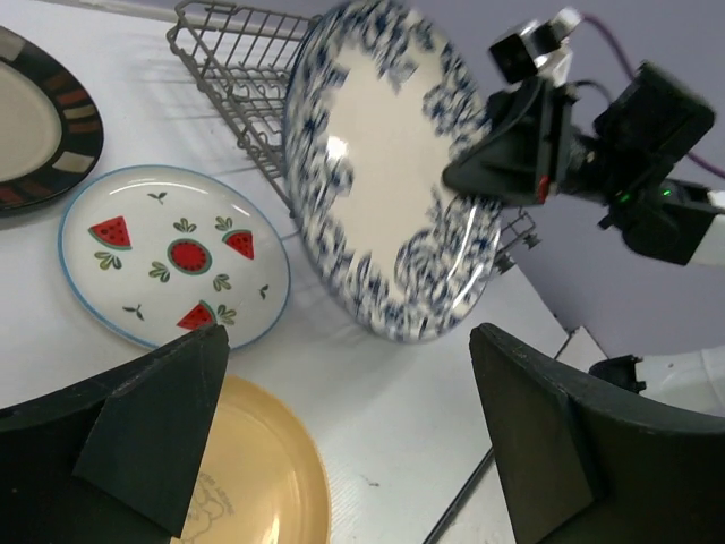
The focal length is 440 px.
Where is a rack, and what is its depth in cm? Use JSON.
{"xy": [238, 50], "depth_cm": 64.7}
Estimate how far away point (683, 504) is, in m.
0.054
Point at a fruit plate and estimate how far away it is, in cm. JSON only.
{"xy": [167, 254], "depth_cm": 41.0}
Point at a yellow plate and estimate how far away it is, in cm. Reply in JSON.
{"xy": [261, 493], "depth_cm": 35.1}
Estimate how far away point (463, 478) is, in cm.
48.6
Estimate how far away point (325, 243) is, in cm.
24.1
